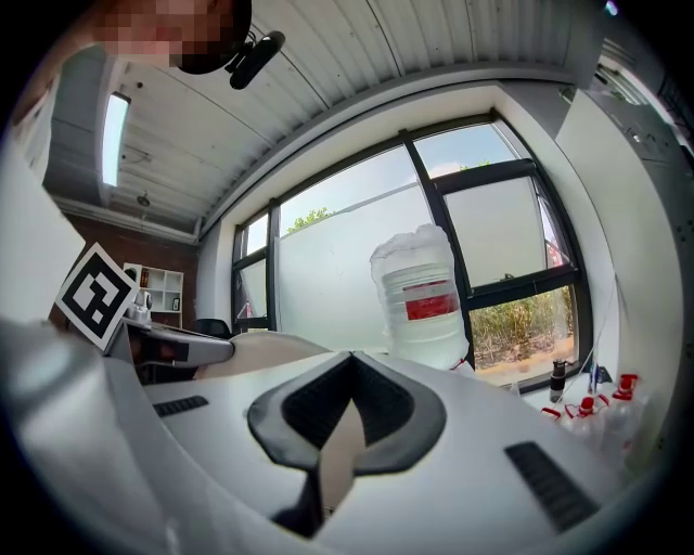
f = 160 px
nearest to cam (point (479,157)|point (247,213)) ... point (479,157)
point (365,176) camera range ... 1.36 m
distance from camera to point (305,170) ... 1.53 m
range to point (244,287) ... 2.05 m
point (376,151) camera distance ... 1.31 m
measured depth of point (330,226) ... 1.47 m
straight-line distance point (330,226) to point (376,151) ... 0.84 m
